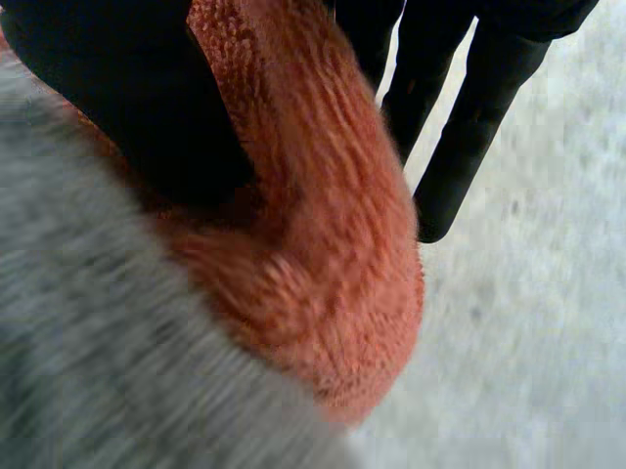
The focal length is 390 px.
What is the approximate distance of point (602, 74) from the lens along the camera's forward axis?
515 mm

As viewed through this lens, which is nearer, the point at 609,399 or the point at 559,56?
the point at 609,399

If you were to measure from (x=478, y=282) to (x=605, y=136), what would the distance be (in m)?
0.26

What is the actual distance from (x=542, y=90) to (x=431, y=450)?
475 millimetres

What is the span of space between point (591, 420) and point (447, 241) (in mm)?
239

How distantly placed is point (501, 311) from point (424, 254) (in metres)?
0.11

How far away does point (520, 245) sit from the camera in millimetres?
462

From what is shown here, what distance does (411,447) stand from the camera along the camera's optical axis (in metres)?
0.41

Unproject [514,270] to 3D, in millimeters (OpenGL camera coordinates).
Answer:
(243, -46, -454)

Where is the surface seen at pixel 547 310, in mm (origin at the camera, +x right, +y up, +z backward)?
(274, -91, -440)

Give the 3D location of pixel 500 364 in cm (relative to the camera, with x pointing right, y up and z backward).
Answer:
(21.3, -15.0, -42.8)

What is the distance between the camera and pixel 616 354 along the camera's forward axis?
1.386 feet

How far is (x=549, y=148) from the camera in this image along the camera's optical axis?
1.615ft

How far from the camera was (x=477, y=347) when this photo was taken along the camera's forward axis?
43.4 centimetres

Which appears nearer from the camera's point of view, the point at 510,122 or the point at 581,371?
the point at 581,371

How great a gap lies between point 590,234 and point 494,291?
5.46 inches

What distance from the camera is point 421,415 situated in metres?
0.42

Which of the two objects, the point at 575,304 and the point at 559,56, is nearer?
the point at 575,304

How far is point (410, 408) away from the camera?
42.2cm

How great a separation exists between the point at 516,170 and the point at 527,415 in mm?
288

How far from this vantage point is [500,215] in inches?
18.62
